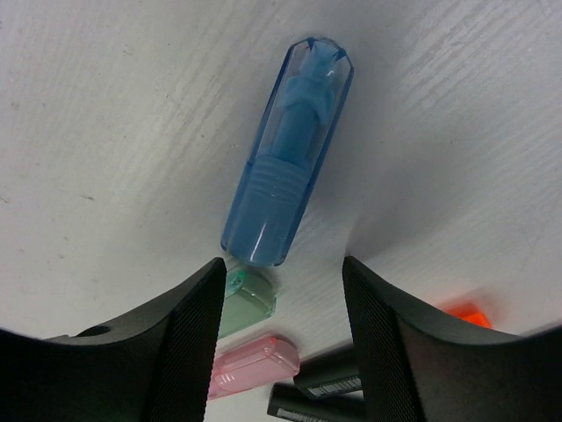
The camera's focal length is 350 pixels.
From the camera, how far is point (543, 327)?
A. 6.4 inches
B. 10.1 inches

A.

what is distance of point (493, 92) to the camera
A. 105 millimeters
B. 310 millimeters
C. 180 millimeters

A.

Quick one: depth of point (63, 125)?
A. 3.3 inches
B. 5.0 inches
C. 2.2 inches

B.

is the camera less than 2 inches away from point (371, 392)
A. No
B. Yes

A.

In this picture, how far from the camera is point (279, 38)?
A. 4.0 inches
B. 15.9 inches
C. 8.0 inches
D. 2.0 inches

A.

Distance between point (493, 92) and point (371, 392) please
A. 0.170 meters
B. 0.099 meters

B.

